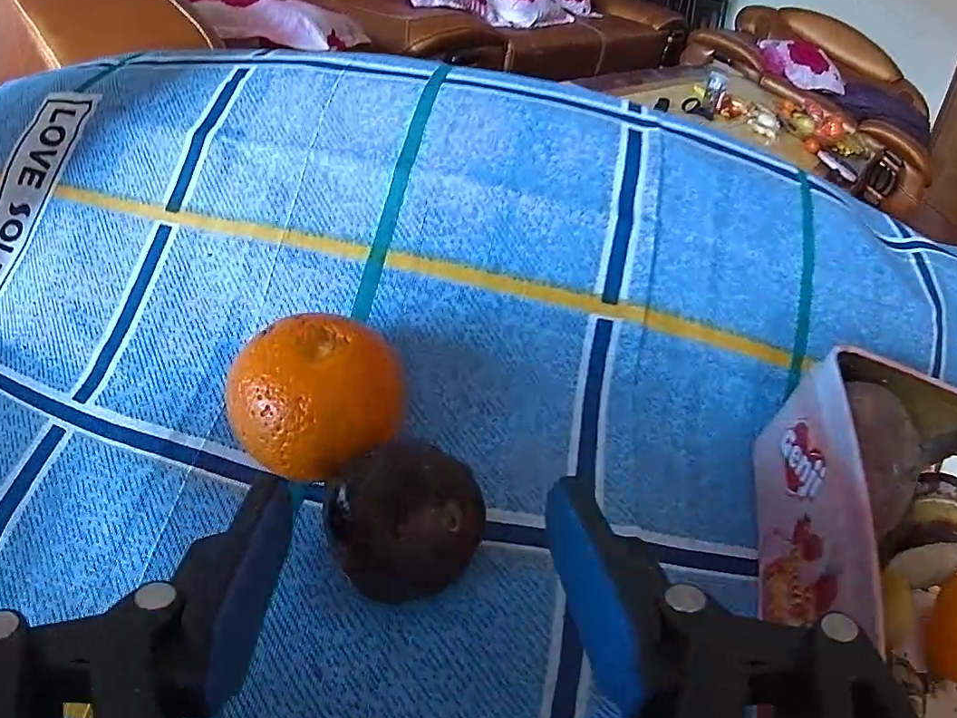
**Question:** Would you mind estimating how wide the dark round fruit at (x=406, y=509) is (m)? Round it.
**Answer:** 0.04 m

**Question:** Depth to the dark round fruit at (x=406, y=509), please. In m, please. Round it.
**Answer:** 0.12 m

